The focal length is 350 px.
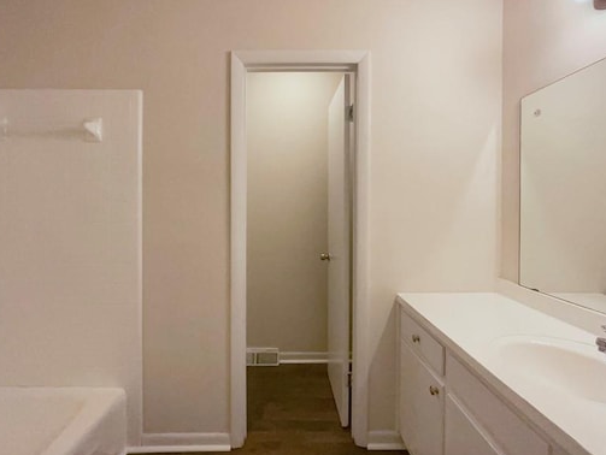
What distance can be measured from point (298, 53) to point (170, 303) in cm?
146

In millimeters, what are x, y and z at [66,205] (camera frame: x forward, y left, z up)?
(1779, 1233, 119)

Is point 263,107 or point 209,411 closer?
point 209,411

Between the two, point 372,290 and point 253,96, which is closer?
point 372,290

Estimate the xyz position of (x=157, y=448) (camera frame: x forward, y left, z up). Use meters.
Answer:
(1.81, 0.76, -1.15)

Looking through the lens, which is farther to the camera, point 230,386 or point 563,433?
point 230,386

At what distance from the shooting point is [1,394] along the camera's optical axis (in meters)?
1.76

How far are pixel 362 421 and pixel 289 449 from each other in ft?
1.32

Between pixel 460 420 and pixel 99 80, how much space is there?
2.19m

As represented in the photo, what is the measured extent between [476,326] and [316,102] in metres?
2.10

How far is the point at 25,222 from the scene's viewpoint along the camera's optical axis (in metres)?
1.77

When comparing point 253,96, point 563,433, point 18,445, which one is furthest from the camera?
point 253,96

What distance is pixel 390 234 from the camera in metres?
1.84

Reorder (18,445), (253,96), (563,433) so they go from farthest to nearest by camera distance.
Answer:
(253,96)
(18,445)
(563,433)

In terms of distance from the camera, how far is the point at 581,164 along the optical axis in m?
1.35

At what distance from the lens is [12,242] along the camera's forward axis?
1.77 m

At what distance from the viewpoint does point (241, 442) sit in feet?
6.03

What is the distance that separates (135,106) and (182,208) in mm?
576

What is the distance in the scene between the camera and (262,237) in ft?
9.35

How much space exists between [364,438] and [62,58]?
252cm

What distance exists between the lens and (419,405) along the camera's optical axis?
5.05 ft

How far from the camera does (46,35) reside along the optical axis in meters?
1.74

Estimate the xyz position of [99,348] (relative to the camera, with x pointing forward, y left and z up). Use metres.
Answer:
(1.80, 1.07, -0.63)
